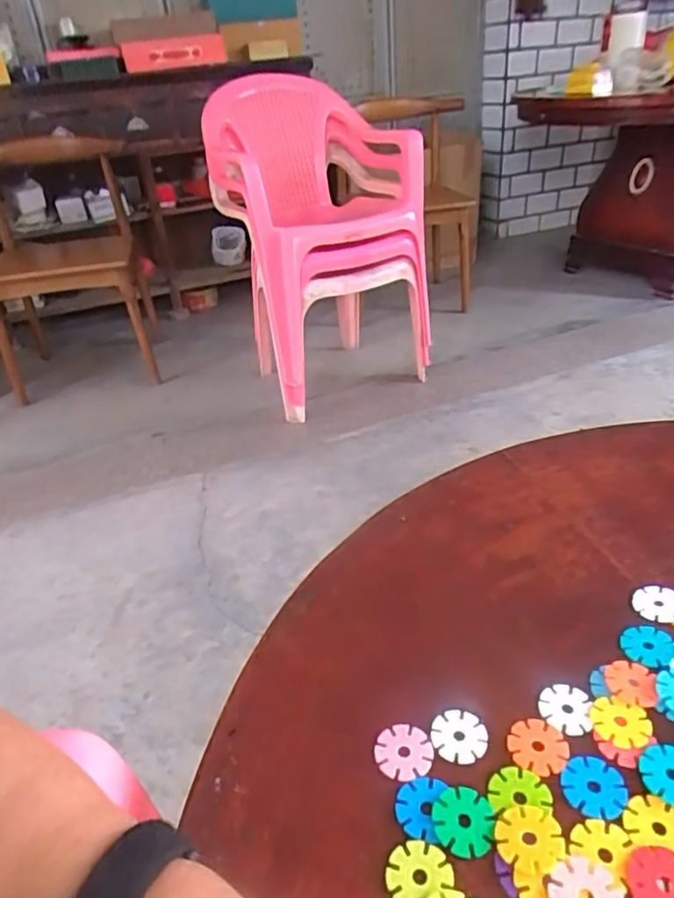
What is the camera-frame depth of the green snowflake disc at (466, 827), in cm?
30.6
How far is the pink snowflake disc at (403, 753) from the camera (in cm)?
34.0
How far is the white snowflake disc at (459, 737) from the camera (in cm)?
34.5
